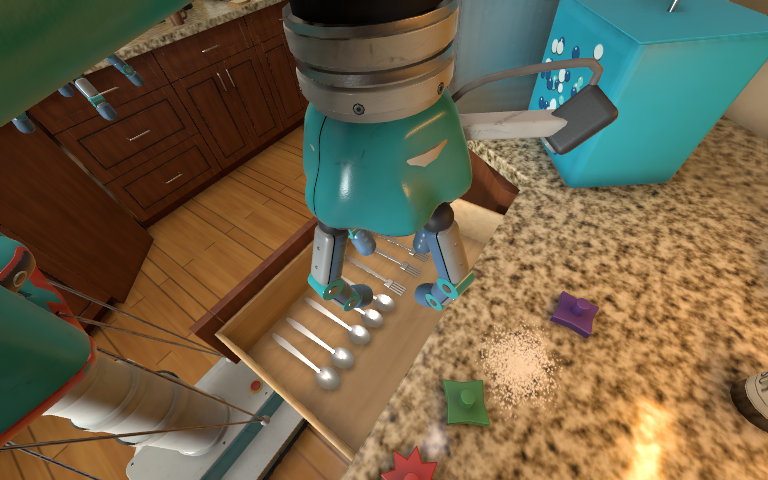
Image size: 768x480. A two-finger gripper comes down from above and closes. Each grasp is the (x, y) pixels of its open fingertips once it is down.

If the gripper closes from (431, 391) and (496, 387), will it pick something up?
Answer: Yes

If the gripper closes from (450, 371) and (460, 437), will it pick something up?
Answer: Yes

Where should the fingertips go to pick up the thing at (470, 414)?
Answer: [[437, 402], [492, 403]]

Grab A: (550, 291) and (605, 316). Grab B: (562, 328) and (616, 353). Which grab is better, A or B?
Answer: A

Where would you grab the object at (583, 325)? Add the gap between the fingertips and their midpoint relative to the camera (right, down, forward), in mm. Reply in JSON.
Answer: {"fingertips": [[549, 302], [600, 325]], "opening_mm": 68, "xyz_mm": [275, 107, 440]}

